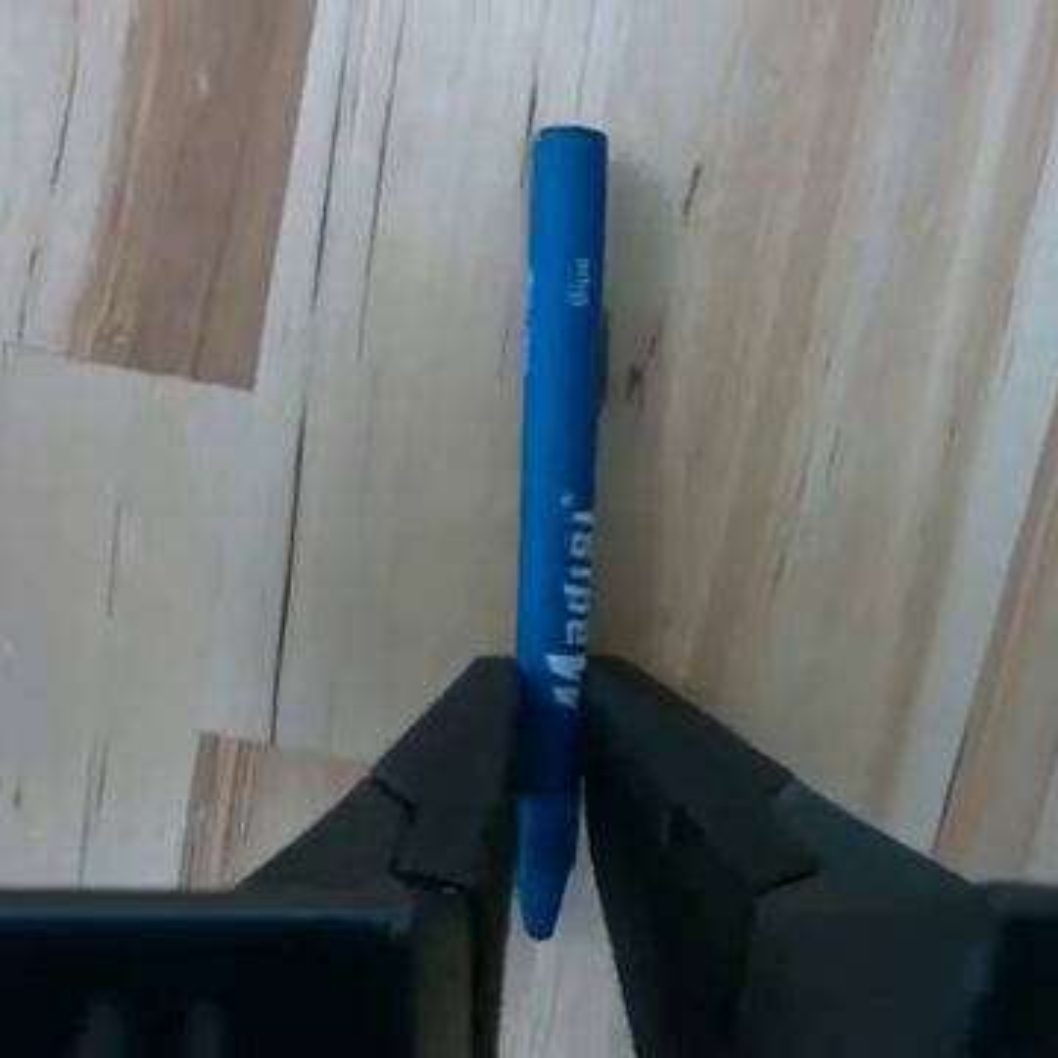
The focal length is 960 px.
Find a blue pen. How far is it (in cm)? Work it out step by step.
Pixel: (565, 380)
Opposite edges: (546, 939), (572, 128)
Size in pixels = √((572 - 546)² + (939 - 128)²) = 811 px
Physical size ≈ 8.4 cm
Distance from the camera = focal length · physical size / size in pixels = 960 · 8.4 / 811 = 9.9 cm
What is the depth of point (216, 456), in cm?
10.6
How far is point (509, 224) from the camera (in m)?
0.102
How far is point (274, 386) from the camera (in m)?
0.105
